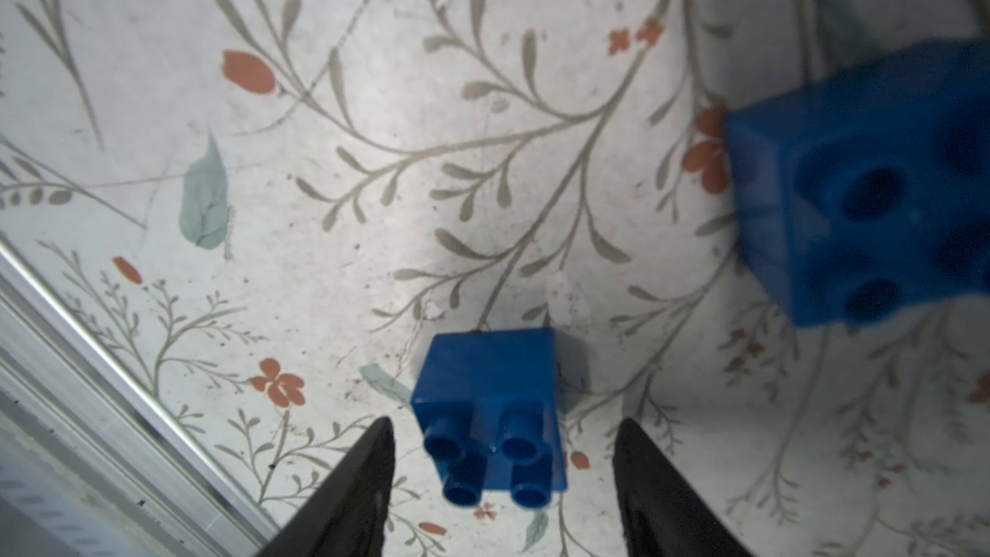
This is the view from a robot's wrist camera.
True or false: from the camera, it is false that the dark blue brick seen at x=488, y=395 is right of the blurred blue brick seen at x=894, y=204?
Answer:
True.
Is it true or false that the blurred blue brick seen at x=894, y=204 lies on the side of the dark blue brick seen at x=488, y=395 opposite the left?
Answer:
True.
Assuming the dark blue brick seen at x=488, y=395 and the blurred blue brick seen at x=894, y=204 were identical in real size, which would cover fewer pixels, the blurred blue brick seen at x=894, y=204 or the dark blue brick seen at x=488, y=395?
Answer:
The dark blue brick.
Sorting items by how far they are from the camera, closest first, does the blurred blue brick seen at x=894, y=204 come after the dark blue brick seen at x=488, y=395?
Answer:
No.
